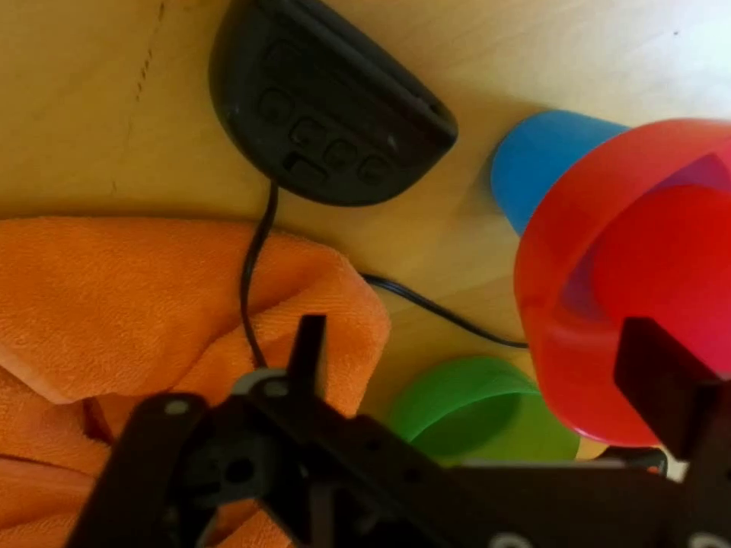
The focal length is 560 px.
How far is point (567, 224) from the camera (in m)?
0.160
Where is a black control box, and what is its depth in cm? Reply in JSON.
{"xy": [331, 114], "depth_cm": 20.8}
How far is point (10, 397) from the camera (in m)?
0.223
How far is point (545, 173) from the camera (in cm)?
22.7
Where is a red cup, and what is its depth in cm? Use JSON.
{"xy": [721, 281], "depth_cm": 15.5}
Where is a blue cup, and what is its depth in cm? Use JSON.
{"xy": [550, 156], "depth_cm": 23.0}
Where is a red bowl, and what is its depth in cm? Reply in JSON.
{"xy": [583, 381], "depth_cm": 20.1}
